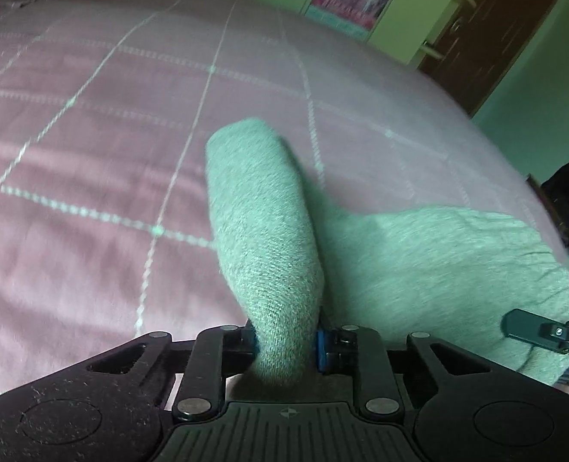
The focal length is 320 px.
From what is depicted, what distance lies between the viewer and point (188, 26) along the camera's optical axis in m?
0.518

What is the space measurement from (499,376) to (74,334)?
20.0 centimetres

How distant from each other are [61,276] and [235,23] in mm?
685

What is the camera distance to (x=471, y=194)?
501 mm

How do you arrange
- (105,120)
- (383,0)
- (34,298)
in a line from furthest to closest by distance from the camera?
1. (383,0)
2. (105,120)
3. (34,298)

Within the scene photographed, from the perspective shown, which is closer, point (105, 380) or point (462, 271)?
point (105, 380)

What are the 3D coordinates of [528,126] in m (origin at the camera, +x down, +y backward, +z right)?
(-0.890, -2.006, 2.060)

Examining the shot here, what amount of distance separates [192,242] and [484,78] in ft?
9.955

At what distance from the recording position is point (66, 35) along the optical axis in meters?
0.347

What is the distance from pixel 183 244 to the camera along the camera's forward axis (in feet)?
0.727

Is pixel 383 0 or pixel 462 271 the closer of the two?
pixel 462 271

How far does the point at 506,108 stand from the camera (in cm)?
223.1

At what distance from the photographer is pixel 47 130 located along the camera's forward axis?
233mm

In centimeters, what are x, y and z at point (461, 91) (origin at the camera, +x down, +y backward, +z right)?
(-124.8, -233.9, 158.1)

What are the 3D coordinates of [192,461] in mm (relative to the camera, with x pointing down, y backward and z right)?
(41, -44, -17)

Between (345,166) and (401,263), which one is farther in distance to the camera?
(345,166)

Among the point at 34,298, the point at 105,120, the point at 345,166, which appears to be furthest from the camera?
the point at 345,166

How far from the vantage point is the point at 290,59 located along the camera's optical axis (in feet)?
1.865

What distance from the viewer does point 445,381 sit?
0.065 m

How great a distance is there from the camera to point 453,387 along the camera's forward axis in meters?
0.062

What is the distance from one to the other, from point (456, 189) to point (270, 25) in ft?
2.080

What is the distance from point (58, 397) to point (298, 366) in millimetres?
82

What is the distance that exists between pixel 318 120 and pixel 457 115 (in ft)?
2.435
